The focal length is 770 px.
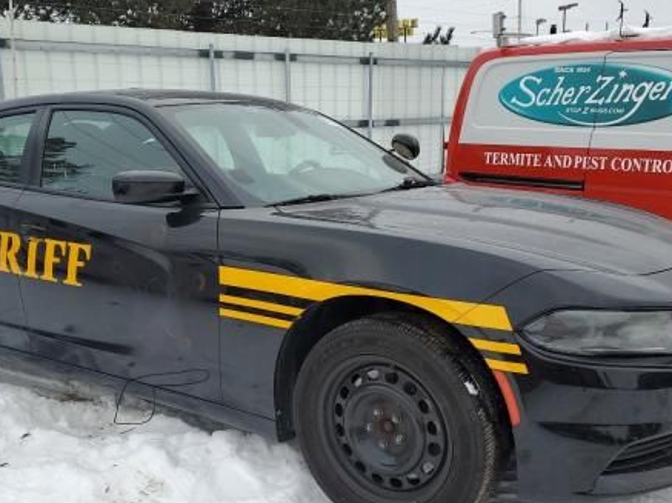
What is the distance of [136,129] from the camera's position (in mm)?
3284

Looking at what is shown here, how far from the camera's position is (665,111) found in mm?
5147

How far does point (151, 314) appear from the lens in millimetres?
3053

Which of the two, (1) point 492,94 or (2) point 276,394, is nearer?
(2) point 276,394

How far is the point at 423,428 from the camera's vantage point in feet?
8.17

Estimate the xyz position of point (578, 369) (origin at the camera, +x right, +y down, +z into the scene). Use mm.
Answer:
(706, 346, 2278)

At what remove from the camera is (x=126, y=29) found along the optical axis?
34.6 ft

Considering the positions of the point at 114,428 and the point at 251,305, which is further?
the point at 114,428

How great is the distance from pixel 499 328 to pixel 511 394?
201 mm

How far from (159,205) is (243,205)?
36 cm

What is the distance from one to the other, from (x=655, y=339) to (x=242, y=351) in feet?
4.59

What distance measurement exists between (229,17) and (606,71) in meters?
19.6

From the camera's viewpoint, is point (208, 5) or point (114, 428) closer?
point (114, 428)

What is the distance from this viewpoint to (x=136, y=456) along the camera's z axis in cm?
309

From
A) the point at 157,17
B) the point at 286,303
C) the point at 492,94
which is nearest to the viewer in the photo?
the point at 286,303

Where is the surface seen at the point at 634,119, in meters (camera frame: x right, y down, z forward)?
(1.97, -0.87, 5.27)

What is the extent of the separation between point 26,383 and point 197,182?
1.75m

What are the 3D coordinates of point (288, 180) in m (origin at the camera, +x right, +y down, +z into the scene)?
(-0.20, -0.30, 3.25)

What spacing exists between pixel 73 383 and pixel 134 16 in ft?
62.1

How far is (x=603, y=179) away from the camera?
5.40 m

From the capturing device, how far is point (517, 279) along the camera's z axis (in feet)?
7.71

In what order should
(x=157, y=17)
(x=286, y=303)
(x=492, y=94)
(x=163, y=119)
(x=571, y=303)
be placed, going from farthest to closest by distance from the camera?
(x=157, y=17) > (x=492, y=94) > (x=163, y=119) > (x=286, y=303) > (x=571, y=303)

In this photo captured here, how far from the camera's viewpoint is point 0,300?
3584 millimetres
